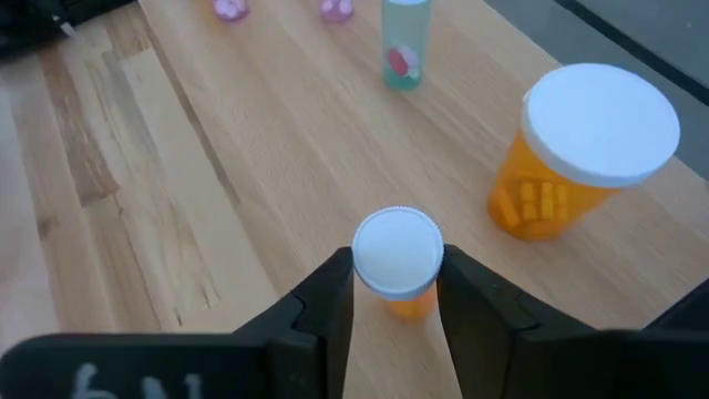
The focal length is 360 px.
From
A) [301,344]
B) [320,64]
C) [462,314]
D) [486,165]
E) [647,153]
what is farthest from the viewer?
[320,64]

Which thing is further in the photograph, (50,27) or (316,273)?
(50,27)

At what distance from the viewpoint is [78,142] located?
0.393 meters

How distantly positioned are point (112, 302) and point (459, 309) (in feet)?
1.107

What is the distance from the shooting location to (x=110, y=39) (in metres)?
0.464

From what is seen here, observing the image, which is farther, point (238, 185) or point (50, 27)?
point (50, 27)

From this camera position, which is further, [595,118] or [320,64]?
[320,64]

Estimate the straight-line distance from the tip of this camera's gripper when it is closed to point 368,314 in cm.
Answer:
5.2

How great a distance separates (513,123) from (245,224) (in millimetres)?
247

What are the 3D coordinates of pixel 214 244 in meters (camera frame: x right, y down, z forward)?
(-0.134, 0.040, 0.329)

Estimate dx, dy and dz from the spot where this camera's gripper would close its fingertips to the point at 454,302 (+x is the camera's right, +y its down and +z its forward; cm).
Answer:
(1.3, 0.6, -2.2)

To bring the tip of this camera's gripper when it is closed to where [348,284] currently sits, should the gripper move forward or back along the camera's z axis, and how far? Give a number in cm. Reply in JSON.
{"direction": "back", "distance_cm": 1.9}

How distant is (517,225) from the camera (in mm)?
154

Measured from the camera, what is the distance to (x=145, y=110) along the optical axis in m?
0.407

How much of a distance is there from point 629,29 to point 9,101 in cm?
210.1

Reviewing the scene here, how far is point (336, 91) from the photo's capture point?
20.8 centimetres

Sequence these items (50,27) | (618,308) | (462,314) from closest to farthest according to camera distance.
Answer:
(462,314) → (618,308) → (50,27)

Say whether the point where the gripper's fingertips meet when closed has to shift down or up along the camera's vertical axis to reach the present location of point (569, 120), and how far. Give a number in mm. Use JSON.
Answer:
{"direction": "up", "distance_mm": 44}

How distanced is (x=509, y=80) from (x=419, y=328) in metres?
0.146

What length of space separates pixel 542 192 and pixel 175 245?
31.5cm

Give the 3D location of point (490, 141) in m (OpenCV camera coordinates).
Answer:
(0.068, -0.031, 0.185)

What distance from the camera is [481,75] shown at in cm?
20.6

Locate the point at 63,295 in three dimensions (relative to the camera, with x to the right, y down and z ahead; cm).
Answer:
(-26.5, 8.4, 31.8)

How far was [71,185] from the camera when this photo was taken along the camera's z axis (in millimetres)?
369

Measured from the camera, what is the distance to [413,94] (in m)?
0.203

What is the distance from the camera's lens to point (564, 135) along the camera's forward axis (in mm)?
110

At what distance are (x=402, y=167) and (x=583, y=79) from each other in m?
0.085
